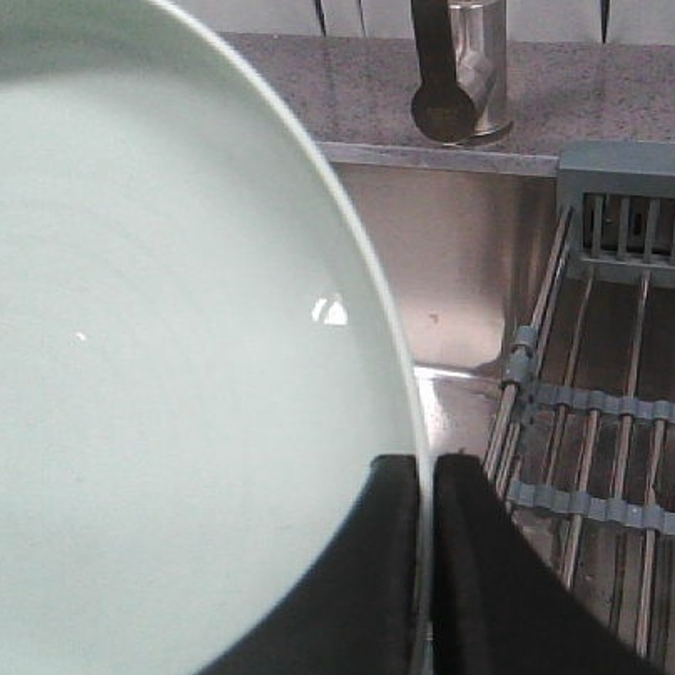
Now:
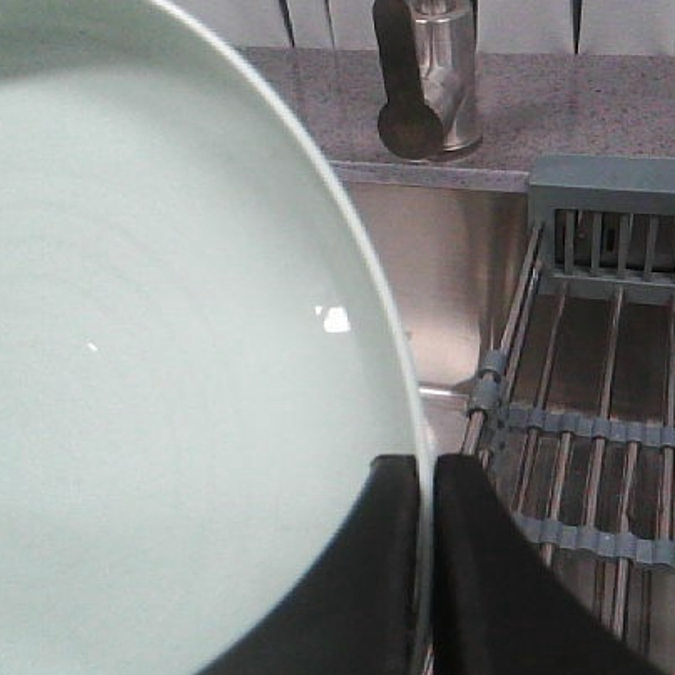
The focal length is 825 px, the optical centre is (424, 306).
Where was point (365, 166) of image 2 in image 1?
[396, 150]
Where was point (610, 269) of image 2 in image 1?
[637, 254]
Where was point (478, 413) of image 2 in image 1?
[511, 386]
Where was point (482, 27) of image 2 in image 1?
[510, 17]
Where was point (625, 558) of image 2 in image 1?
[653, 530]
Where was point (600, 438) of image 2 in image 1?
[627, 415]
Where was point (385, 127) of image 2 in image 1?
[419, 110]
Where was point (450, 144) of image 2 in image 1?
[480, 129]
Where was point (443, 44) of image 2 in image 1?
[476, 29]
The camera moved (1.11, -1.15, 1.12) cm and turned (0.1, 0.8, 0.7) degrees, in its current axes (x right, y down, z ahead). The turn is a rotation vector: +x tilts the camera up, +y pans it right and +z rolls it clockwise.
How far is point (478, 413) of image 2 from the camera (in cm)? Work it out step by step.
Same point in image 1: (511, 386)
Lens distortion: small
Without the rotation = (511, 386) rotated by (-0.1, -0.8, -0.7) degrees = (500, 386)
Shift in y = 386 - 413 = -27 px
Pixels from centre = 386 - 306 = 80 px
Depth = (focal length * move down - pixels from centre * move ahead) / shift = (825 * (-1.15) - 80 * 1.12) / (-27) = (-948.75 - 89.6) / (-27) = -1038.35 / (-27) = 38.5 cm
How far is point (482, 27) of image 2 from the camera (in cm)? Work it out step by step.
Same point in image 1: (510, 17)
Lens distortion: small
Without the rotation = (510, 17) rotated by (-0.1, -0.8, -0.7) degrees = (495, 18)
Shift in x = 495 - 482 = 13 px
Pixels from centre = 495 - 424 = 71 px
Depth = (focal length * move right - pixels from centre * move ahead) / shift = (825 * 1.11 - 71 * 1.12) / 13 = (915.75 - 79.52) / 13 = 836.23 / 13 = 64.3 cm
